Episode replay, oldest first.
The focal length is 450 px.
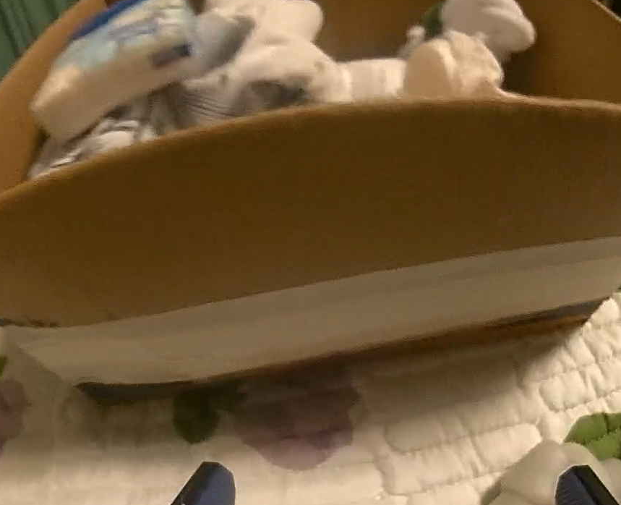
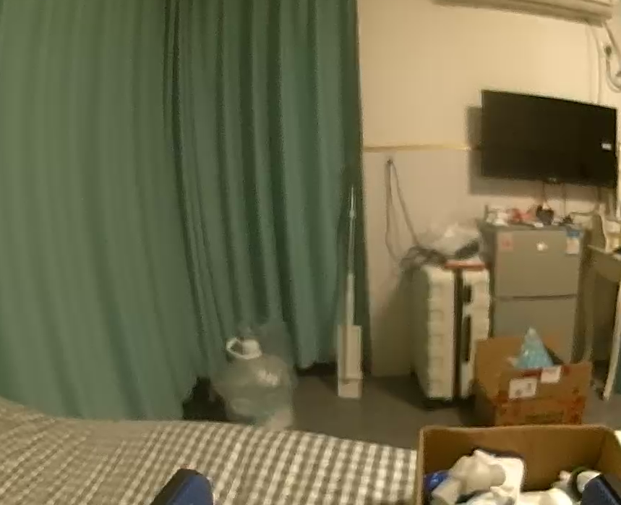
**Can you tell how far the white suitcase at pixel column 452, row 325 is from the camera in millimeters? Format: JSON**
{"value_mm": 1695}

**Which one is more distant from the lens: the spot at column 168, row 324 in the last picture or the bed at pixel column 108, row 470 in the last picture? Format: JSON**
{"value": "spot at column 168, row 324 in the last picture"}

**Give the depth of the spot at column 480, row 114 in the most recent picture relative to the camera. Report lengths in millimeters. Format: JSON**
{"value_mm": 1944}

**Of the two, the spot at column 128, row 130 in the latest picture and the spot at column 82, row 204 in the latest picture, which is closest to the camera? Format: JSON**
{"value": "spot at column 82, row 204 in the latest picture"}

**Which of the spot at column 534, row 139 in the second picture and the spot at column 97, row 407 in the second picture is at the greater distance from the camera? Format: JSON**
{"value": "spot at column 534, row 139 in the second picture"}

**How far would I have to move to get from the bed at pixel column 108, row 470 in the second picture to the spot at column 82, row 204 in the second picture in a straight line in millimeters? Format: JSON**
{"value_mm": 1076}

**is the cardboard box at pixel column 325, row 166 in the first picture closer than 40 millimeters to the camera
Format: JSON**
{"value": false}

